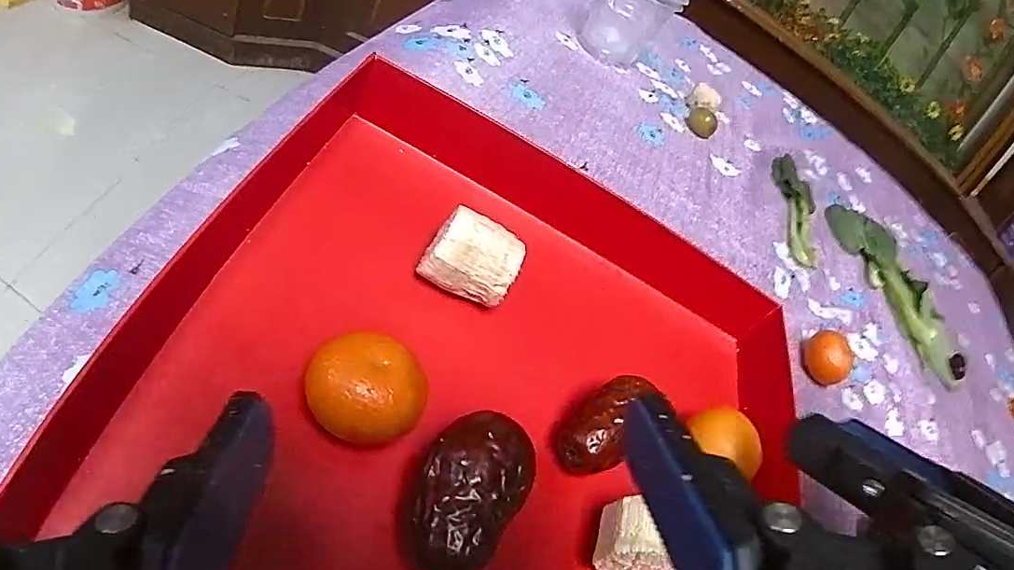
- width of the small orange at pixel <367, 386> (centimeters): 3.4
